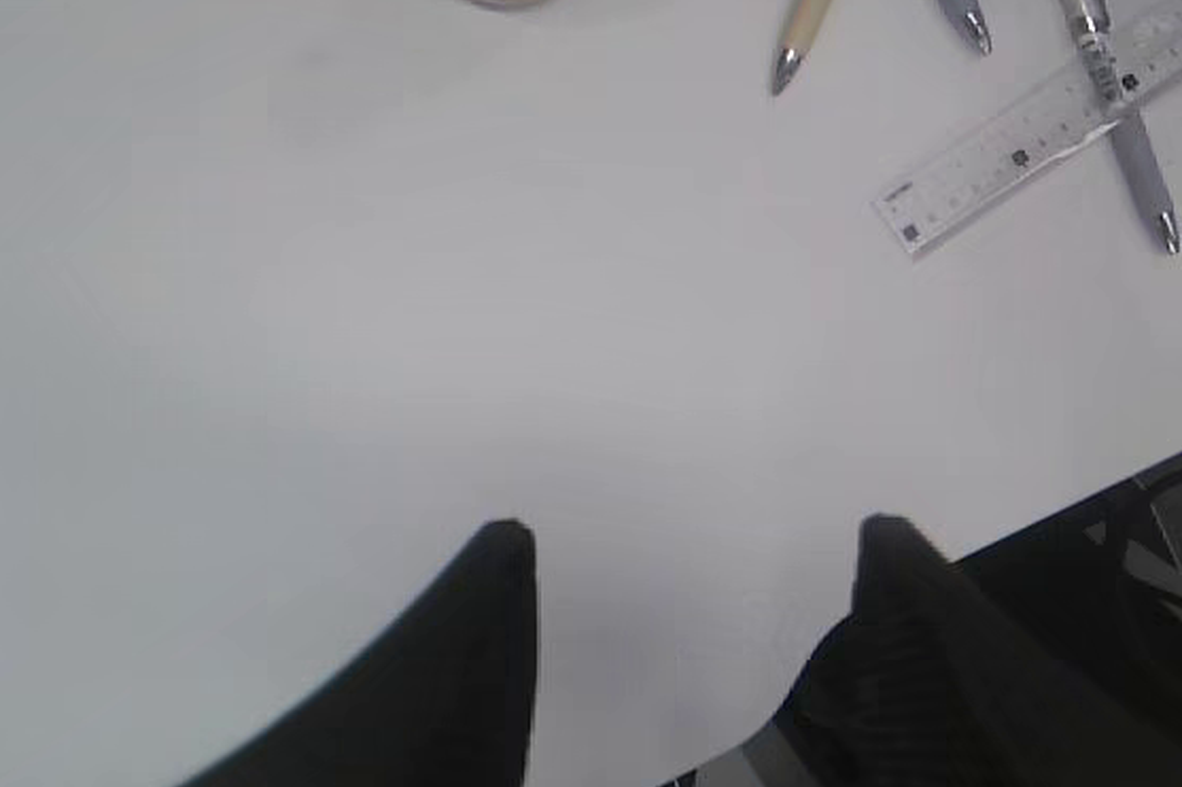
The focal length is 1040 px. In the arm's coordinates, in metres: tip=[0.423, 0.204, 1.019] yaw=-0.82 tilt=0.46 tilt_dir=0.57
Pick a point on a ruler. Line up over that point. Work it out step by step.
Ruler: pixel (1168, 41)
Going straight down, the gripper lands at: (620, 464)
Error right in the picture ≈ 0.209 m
Error up in the picture ≈ 0.164 m
Picture right, in the arm's axes = (cos(yaw), sin(yaw)) = (cos(-0.82), sin(-0.82)) = (0.682, -0.731)
Picture up, in the arm's axes = (-sin(yaw), cos(yaw)) = (0.731, 0.682)
Move = error right * picture right + error up * picture up = 0.209 * (0.682, -0.731) + 0.164 * (0.731, 0.682) = (0.262, -0.041) m
Target = tip + move = (0.423, 0.204) + (0.262, -0.041) = (0.685, 0.163) m
Distance to move = sqrt(0.262^2 + (-0.041)^2) = 0.265 m
Lined up before the move (within 0.02 m)? 0.265 >= 0.02, so no
